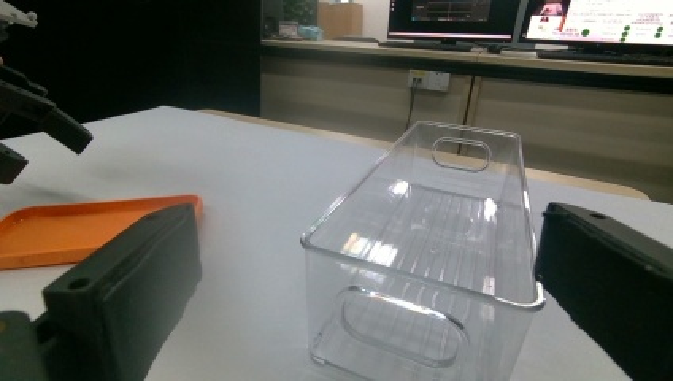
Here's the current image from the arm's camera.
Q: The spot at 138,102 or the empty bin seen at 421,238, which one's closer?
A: The empty bin seen at 421,238
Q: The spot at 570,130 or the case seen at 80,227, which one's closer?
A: The case seen at 80,227
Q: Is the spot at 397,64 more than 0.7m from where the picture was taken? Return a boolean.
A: True
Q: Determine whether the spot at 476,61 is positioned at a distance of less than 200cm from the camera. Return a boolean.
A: True
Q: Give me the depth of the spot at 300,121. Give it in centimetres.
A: 181.0cm
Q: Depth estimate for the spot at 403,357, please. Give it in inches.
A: 6.1in
